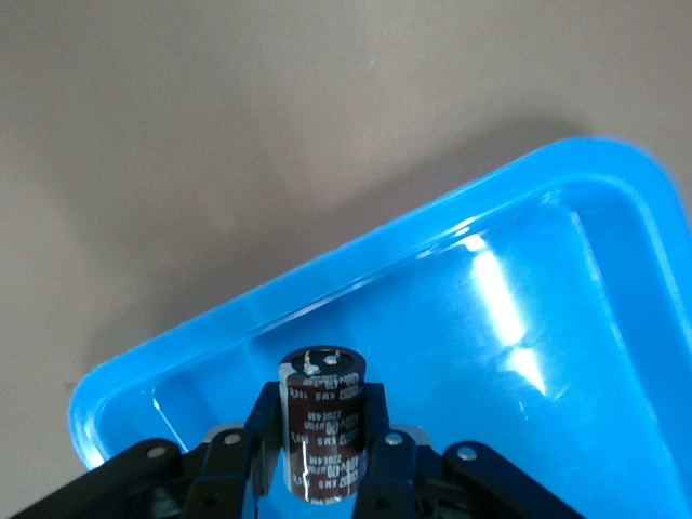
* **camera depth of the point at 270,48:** 16.8cm
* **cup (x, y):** not visible
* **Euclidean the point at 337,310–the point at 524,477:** 10.5cm
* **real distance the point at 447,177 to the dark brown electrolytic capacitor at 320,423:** 10.9cm
